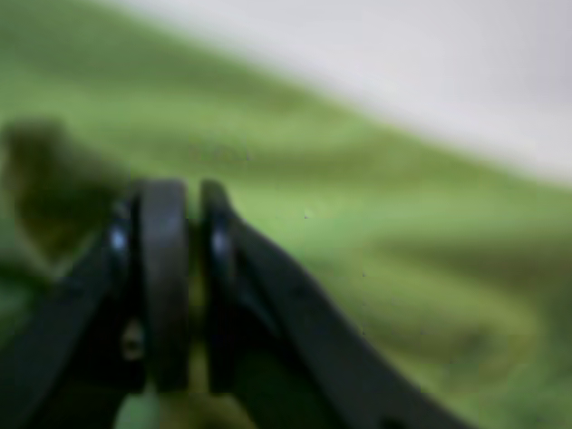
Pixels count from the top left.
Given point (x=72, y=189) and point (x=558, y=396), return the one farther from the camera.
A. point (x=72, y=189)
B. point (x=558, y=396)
B.
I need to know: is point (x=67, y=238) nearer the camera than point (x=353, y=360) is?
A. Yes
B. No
B.
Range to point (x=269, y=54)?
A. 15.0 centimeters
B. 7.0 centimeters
A.
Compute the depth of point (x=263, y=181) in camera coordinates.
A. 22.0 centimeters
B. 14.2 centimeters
B.
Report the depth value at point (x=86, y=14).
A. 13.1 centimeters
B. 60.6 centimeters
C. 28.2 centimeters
A.
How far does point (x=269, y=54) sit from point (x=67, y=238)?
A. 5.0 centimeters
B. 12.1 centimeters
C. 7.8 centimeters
C.
